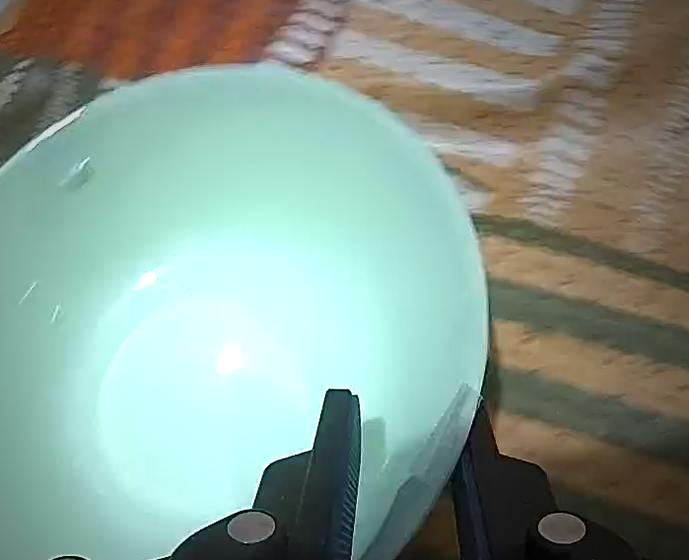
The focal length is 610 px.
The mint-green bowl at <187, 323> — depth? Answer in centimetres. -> 16.7 cm
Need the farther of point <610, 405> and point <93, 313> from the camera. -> Point <93, 313>
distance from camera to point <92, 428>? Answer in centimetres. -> 15.9 cm
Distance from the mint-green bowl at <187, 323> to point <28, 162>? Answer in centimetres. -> 6.6 cm
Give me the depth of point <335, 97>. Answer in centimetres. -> 14.2 cm
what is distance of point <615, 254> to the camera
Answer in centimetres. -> 16.1 cm
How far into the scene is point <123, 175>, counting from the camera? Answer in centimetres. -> 16.5 cm
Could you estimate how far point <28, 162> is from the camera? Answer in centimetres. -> 15.6 cm
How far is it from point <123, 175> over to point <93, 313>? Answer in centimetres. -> 4.1 cm
